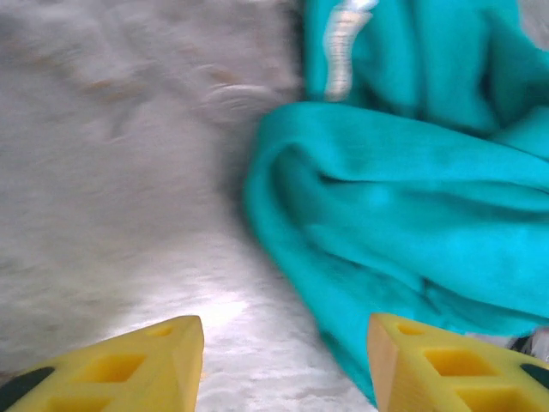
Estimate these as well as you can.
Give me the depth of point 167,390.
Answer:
approx. 6.8 centimetres
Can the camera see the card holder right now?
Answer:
nope
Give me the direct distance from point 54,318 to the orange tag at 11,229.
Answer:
no orange tag in view
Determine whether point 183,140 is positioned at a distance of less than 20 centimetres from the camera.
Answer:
yep
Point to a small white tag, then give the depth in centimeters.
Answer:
341,34, 14.2 centimetres
